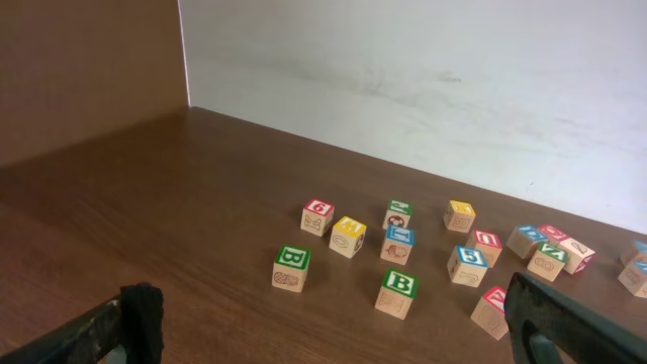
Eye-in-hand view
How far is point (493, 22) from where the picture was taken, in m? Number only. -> 0.485
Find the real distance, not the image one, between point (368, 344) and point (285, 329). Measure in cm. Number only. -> 7.2
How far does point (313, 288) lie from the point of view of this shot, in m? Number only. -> 0.325
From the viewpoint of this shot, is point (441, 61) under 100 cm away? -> yes
